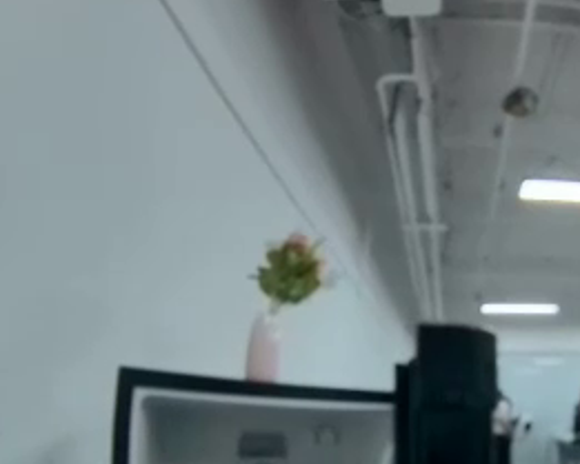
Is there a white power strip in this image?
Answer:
No
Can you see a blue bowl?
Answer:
No
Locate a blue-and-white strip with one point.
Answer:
This photo doesn't show any blue-and-white strip.
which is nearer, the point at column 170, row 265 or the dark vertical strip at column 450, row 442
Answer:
The dark vertical strip at column 450, row 442
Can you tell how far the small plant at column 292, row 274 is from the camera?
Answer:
0.632 meters
